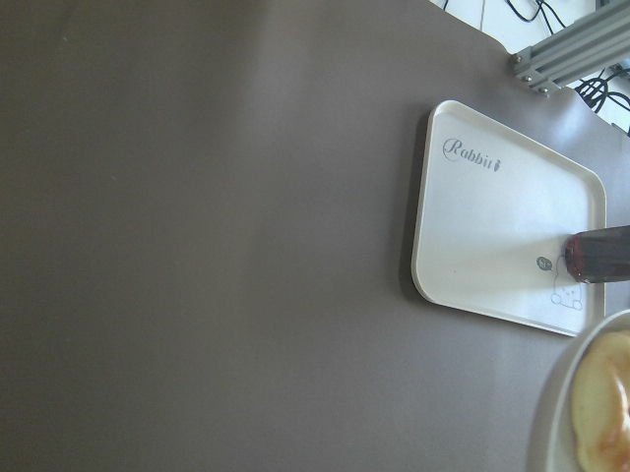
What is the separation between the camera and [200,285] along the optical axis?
343 mm

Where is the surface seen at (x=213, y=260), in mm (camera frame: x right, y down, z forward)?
(-78, 16, 350)

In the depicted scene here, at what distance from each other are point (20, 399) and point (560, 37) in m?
0.604

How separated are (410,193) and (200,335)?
244 millimetres

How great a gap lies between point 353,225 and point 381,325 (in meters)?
0.094

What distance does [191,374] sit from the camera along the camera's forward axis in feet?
1.083

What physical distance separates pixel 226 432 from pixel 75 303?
141 mm

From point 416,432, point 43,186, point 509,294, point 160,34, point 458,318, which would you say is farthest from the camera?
point 509,294

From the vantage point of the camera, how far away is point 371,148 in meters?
0.438

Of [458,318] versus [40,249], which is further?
[458,318]

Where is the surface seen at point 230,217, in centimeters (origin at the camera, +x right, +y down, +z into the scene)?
(-6.7, -1.7, 36.2)

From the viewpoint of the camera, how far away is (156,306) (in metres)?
0.325

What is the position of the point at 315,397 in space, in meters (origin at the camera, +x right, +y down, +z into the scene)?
(0.000, 0.130, 0.374)

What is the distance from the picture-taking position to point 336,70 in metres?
0.432

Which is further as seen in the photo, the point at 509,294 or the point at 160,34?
the point at 509,294

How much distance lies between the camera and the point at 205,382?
334mm

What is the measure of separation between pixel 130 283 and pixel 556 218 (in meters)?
0.489

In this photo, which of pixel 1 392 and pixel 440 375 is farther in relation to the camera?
pixel 440 375

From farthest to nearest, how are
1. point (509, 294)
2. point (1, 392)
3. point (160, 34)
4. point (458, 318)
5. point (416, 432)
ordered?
point (509, 294) > point (458, 318) > point (416, 432) > point (160, 34) > point (1, 392)

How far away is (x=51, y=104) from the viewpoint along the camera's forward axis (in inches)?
12.29

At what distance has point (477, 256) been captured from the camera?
48.4cm

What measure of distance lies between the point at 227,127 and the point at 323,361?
0.208m

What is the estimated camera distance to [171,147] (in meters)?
0.347
